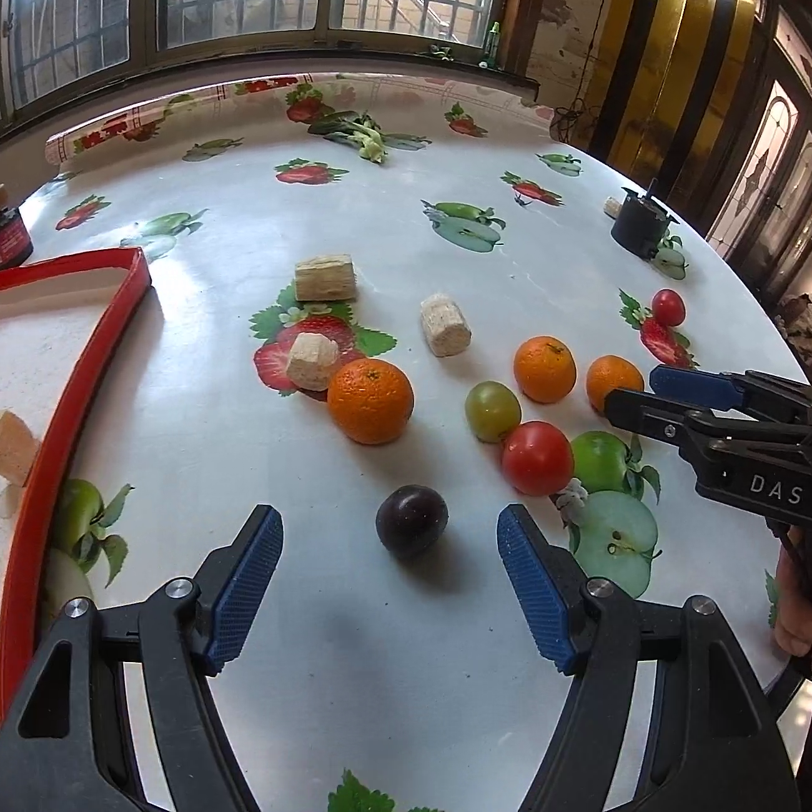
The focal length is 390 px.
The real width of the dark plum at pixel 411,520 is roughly 3 cm.
